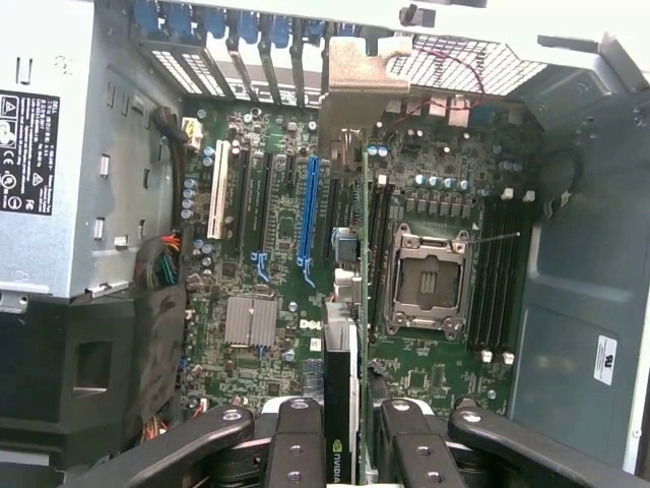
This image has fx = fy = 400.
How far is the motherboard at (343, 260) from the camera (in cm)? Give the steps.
Real span ≈ 30.9 cm
Edges: (188, 257), (524, 264)
Span in the image = √((524 - 188)² + (264 - 257)²) = 336 px
Depth = focal length · real span / span in the image = 400 · 30.9 / 336 = 36.8 cm
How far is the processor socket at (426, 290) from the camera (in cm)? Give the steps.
Real span ≈ 8.4 cm
Edges: (423, 328), (432, 237)
Span in the image = √((432 - 423)² + (328 - 237)²) = 91 px
Depth = focal length · real span / span in the image = 400 · 8.4 / 91 = 36.9 cm
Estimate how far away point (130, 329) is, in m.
0.249
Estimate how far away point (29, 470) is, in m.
0.233
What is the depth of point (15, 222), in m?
0.215
